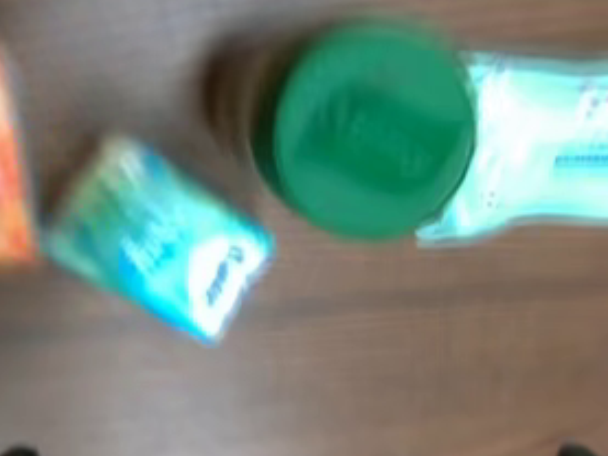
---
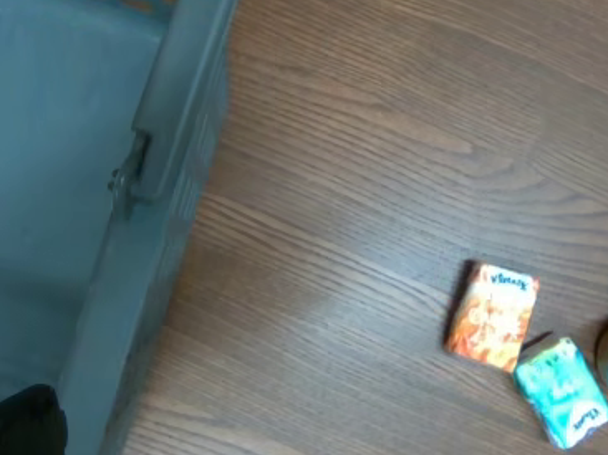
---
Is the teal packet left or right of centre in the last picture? Right
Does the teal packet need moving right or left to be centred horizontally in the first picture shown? Right
